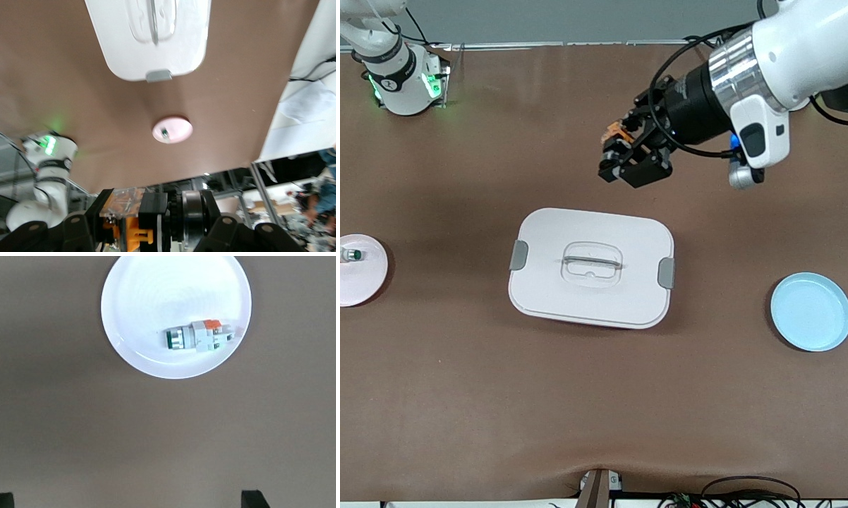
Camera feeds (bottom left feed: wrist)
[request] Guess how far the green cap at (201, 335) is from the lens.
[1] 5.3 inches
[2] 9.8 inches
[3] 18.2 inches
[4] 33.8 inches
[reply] 3
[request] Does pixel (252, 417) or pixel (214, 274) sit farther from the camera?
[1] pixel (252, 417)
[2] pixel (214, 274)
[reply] 1
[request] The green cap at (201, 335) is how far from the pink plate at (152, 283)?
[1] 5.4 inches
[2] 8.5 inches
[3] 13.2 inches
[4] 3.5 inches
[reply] 4
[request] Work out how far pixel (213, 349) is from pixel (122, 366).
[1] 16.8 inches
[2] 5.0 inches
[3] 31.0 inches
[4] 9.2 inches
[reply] 2
